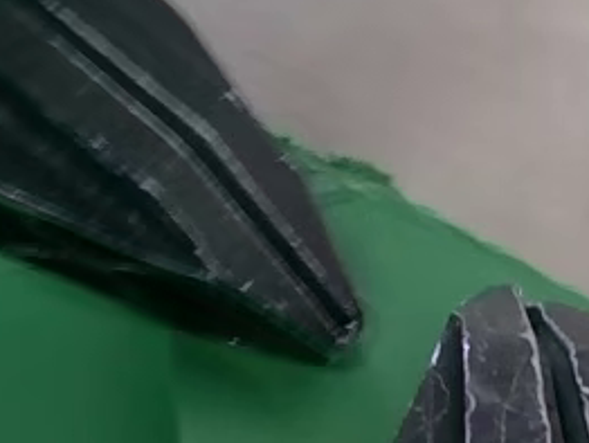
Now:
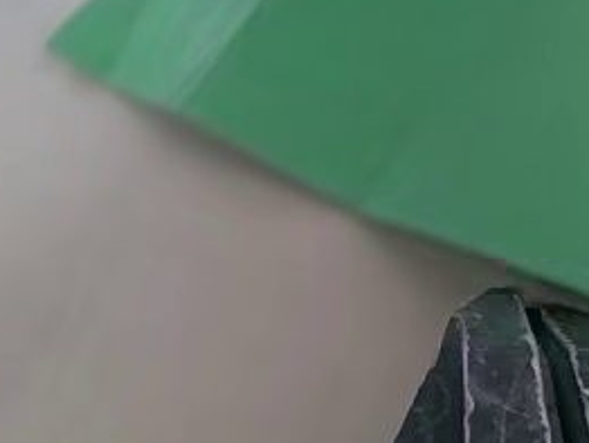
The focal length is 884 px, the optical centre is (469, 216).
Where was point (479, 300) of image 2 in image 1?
on the gripper
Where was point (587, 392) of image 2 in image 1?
on the gripper
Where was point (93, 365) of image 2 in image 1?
out of view
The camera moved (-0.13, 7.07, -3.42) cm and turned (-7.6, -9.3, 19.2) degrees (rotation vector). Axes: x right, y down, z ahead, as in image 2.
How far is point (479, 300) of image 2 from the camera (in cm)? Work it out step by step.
Match in image 1: it moves with the camera, so can't triangulate
Depth ≈ 8.7 cm
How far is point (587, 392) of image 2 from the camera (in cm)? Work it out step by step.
Match in image 1: it moves with the camera, so can't triangulate
Depth ≈ 7.2 cm
